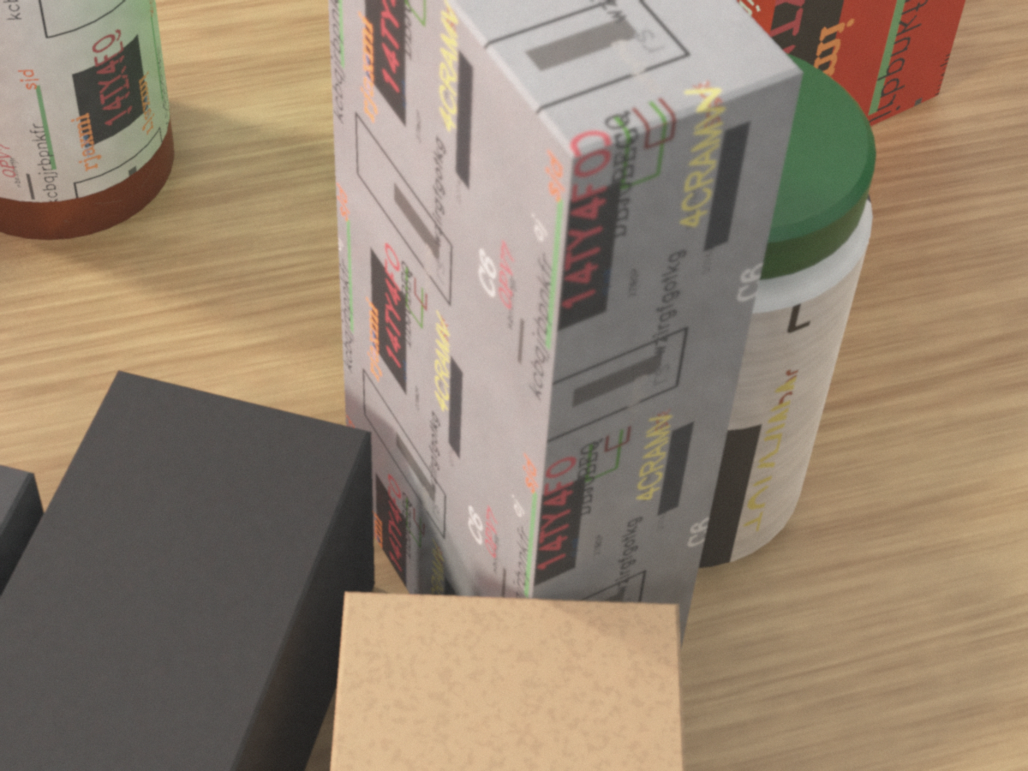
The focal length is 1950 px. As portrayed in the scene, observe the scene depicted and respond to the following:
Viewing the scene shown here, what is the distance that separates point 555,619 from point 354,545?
6.8 centimetres

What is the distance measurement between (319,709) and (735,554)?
0.11 metres

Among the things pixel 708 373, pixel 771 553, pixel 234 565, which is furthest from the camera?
pixel 771 553

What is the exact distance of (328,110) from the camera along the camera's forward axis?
56.4 centimetres

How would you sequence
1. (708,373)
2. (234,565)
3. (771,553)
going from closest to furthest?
1. (708,373)
2. (234,565)
3. (771,553)

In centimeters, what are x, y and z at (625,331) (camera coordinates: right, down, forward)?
(1.9, -0.9, 32.7)

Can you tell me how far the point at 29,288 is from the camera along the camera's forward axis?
0.52 metres

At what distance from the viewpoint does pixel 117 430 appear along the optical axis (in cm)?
41.3

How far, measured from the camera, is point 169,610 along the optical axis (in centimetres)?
38.6

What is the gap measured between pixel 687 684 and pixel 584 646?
85mm

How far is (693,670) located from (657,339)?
14.1 centimetres

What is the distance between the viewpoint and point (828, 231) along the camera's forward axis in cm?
38.4

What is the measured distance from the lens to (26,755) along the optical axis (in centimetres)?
36.5

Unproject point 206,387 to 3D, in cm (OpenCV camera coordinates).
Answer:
(-7.9, 0.1, 49.9)

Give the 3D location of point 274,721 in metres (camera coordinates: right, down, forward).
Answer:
(-0.048, 0.067, 0.389)

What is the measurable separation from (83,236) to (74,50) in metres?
0.07

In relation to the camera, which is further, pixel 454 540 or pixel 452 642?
pixel 454 540

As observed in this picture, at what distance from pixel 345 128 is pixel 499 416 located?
65 millimetres

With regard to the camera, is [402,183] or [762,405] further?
[762,405]

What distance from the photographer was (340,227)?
1.320 feet

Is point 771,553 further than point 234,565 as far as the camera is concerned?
Yes

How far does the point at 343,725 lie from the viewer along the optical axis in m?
0.36

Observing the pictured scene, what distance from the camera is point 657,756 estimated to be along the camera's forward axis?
358 mm
